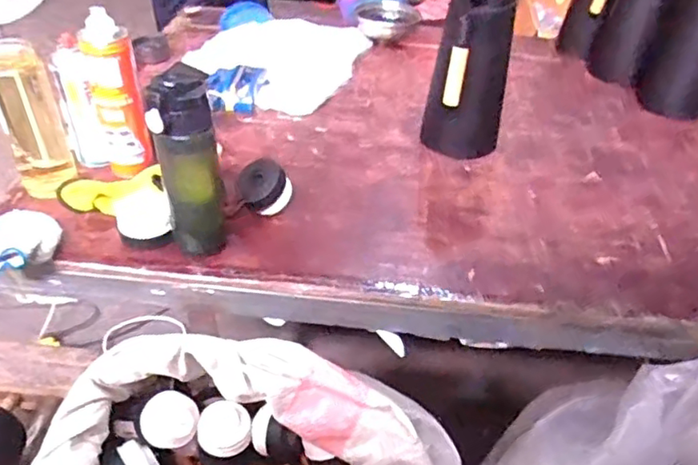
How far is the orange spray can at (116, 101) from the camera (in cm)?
83.7
